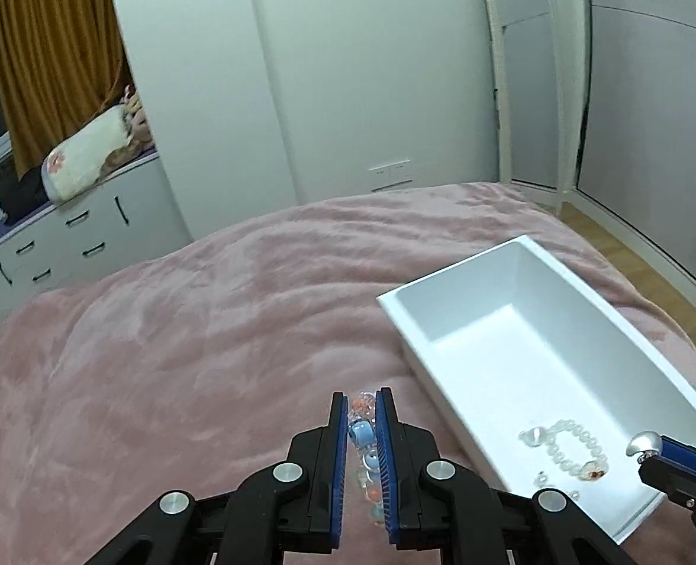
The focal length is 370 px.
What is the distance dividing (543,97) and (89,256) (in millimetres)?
2108

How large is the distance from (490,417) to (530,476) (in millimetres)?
74

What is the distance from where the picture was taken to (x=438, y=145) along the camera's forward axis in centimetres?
132.2

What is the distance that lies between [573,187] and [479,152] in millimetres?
648

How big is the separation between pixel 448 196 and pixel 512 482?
0.519 metres

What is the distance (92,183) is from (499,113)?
1609 millimetres

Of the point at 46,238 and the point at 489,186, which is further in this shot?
the point at 46,238

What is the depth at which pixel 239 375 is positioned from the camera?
404 mm

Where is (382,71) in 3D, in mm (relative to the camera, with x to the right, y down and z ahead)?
(114, -725, 1094)

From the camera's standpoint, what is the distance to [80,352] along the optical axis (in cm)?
45.9

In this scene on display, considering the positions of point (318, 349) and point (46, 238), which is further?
point (46, 238)

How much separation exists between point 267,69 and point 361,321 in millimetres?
859

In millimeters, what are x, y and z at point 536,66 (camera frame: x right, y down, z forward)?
(793, -945, 1204)

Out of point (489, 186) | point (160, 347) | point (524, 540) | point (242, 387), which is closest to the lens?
point (524, 540)

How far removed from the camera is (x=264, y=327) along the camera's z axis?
0.449 metres

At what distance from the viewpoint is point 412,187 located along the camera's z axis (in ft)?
4.626

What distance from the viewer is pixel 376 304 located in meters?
0.440

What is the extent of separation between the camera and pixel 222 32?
79.9 centimetres

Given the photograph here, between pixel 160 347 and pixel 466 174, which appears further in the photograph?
pixel 466 174

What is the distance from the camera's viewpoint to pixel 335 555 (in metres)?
0.244

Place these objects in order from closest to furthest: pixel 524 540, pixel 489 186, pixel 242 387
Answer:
pixel 524 540 → pixel 242 387 → pixel 489 186

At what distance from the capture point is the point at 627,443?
252 millimetres

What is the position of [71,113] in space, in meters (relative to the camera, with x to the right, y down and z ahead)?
(-1.433, -0.914, 1.335)
